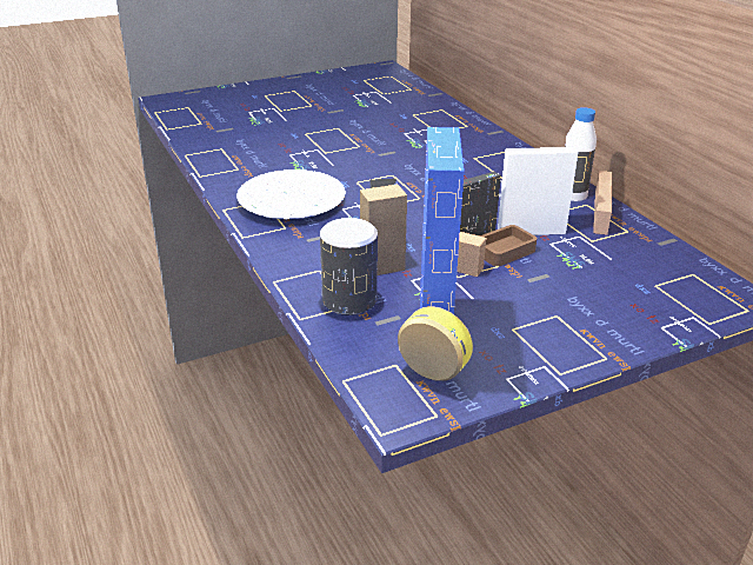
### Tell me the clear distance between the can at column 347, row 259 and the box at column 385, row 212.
~0.028 m

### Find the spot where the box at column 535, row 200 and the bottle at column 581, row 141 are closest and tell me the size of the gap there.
~0.101 m

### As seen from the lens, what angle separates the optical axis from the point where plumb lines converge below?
~57 deg

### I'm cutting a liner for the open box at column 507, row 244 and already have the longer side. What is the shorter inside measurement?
~0.046 m

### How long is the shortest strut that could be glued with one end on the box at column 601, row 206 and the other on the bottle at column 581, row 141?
~0.013 m

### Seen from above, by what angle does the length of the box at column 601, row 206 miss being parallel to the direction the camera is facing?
~14 deg

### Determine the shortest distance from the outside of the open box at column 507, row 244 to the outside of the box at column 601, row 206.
~0.111 m

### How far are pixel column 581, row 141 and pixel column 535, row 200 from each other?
~0.155 m

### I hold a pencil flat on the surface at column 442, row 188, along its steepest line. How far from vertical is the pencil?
~0 deg

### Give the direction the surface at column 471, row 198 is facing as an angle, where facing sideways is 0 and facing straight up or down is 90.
~0 deg

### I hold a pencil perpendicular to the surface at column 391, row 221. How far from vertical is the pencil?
~90 deg

